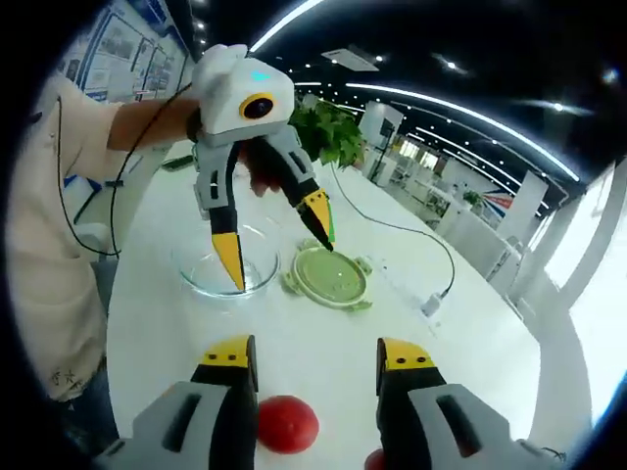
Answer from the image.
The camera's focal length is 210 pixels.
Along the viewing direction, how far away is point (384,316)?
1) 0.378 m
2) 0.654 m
1) 0.378 m
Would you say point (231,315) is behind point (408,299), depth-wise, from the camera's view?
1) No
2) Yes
1) No
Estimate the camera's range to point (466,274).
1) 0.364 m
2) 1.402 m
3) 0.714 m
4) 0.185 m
3) 0.714 m
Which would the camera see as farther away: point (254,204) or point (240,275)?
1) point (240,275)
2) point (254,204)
2) point (254,204)
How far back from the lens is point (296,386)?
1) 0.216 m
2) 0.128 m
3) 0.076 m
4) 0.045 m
1) 0.216 m
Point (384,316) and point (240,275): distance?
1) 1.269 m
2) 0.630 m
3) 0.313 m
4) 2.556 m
3) 0.313 m
